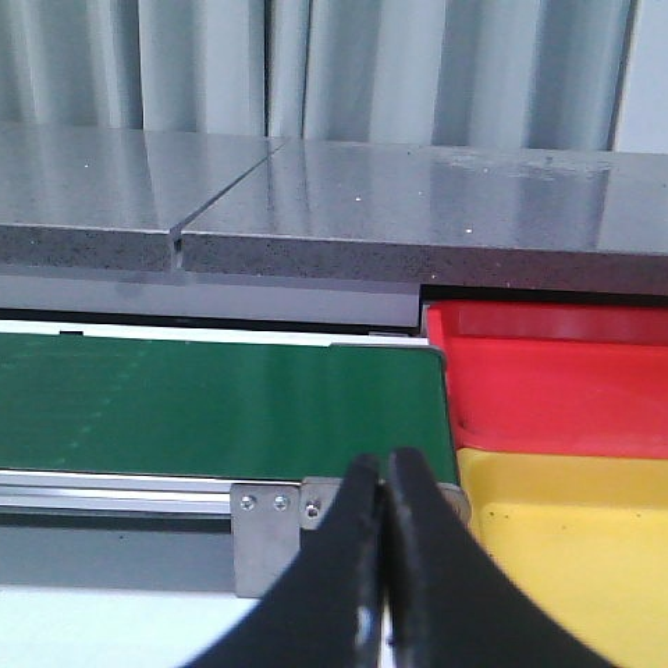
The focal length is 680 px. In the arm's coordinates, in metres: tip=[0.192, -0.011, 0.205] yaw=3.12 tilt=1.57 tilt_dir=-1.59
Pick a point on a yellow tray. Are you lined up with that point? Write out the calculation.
Yellow tray: pixel (665, 558)
Where the gripper would land, going straight down: below the picture
Offset right in the picture ≈ 0.149 m
Offset up in the picture ≈ 0.214 m
Picture right, in the arm's axes = (cos(yaw), sin(yaw)) = (cos(3.12), sin(3.12)) = (-1.000, 0.022)
Picture up, in the arm's axes = (-sin(yaw), cos(yaw)) = (-0.022, -1.000)
Move = offset right × picture right + offset up × picture up = 0.149 × (-1.000, 0.022) + 0.214 × (-0.022, -1.000) = (-0.154, -0.211) m
New position = tip + move = (0.192, -0.011) + (-0.154, -0.211) = (0.038, -0.222) m
Distance to move = √((-0.154)² + (-0.211)²) = 0.261 m
Lined up (within 0.02 m)? 0.261 ≥ 0.02, so no
